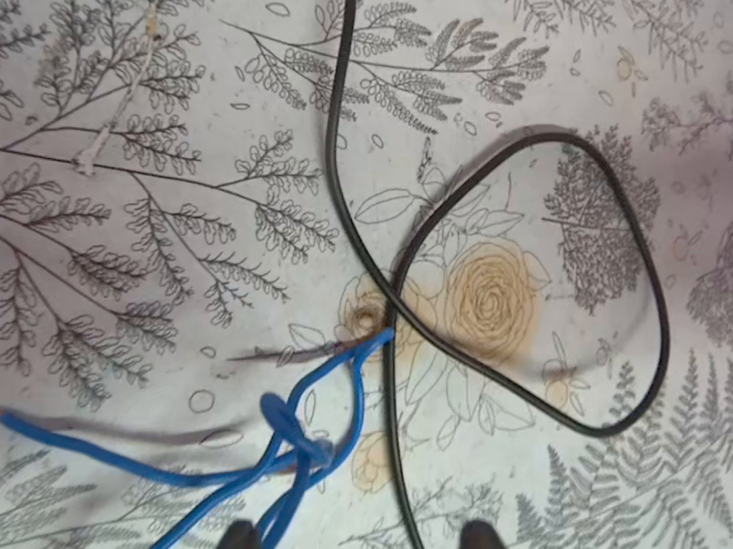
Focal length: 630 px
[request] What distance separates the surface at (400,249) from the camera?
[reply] approximately 190mm
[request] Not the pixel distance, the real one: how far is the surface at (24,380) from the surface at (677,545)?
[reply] approximately 249mm
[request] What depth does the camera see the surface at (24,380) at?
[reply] approximately 145mm
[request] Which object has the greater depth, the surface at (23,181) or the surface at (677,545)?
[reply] the surface at (677,545)
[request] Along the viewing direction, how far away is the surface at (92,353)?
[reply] approximately 152mm
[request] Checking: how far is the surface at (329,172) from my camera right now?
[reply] approximately 173mm
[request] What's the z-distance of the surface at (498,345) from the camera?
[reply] approximately 212mm
